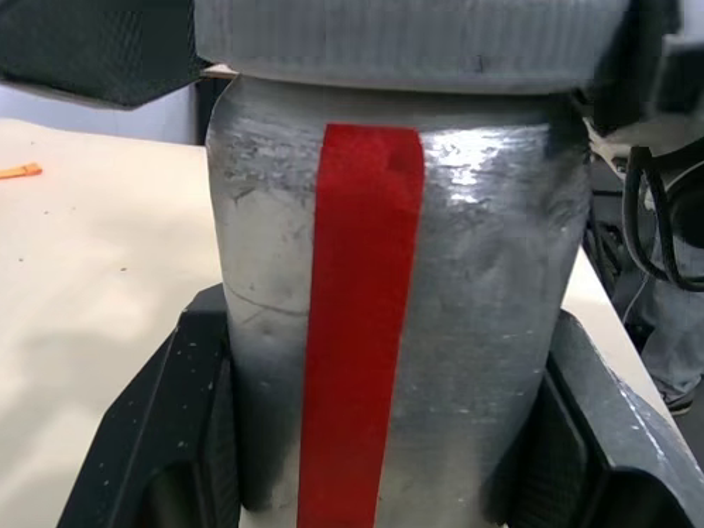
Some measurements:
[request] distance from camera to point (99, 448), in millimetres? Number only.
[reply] 58
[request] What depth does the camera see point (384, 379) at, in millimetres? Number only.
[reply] 61
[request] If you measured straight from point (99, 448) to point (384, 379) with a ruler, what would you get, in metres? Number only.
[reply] 0.032
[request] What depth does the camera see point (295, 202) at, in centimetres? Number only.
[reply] 5.7
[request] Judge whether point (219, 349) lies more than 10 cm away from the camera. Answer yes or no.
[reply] no
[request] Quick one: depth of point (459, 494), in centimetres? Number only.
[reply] 6.9
